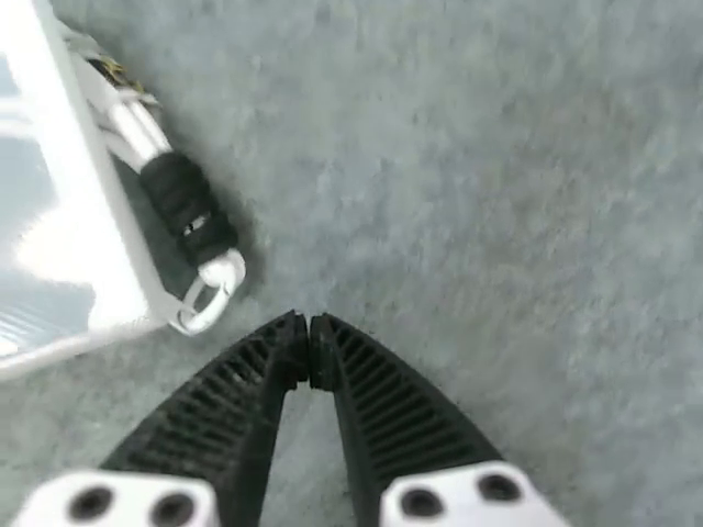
Depth order question: does the spot at column 626, row 424 come after the spot at column 99, row 506 going away from the camera? Write 1 for yes and 0 for no. 1
So how much further back is the spot at column 557, row 298 than the spot at column 230, row 405, then? approximately 6.4 centimetres
How far is the spot at column 461, row 299 from where the picture was taken? approximately 15.6 centimetres
dist the spot at column 343, row 170 to the spot at column 461, row 299? approximately 5.5 centimetres
Compute the depth of the spot at column 343, row 170 in camera coordinates. approximately 15.8 centimetres
Length of the straight line joining the spot at column 99, row 506 and the spot at column 626, row 424? approximately 15.0 centimetres
Report the point-to-point distance between the spot at column 610, row 466 and the spot at column 230, row 405. approximately 12.5 centimetres
